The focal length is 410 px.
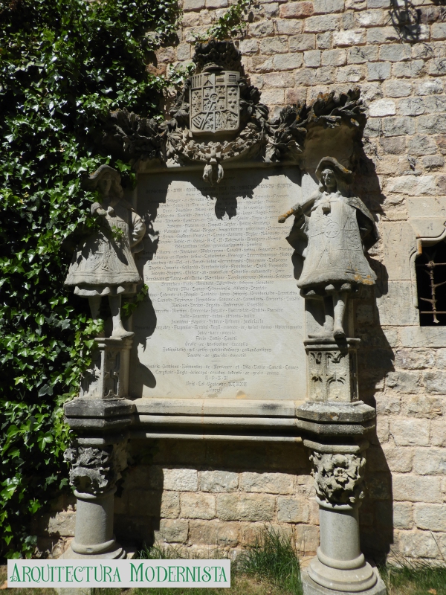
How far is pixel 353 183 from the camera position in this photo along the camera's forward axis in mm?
4289

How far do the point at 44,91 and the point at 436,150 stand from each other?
4.18 metres

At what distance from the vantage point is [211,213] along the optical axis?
418cm

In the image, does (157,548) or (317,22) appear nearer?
(157,548)

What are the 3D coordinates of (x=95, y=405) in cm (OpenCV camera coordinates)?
(-111, 94, 354)

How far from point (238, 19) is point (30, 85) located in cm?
245

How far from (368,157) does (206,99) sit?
181cm

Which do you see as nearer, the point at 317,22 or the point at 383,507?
the point at 383,507

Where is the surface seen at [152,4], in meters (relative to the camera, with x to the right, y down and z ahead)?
(-0.82, -3.41, 4.72)

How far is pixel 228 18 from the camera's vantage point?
462 centimetres

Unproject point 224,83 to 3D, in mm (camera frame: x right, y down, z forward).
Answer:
(19, -2130, 4039)

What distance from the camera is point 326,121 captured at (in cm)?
379

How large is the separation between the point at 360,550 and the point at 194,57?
488 centimetres

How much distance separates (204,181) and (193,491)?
3.08m

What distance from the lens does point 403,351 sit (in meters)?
3.98

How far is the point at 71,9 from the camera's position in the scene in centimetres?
436

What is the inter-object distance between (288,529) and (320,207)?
2.97 m

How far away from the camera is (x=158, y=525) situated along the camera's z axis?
389cm

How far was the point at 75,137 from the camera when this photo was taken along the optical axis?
4168 millimetres

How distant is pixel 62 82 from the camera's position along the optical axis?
415 centimetres
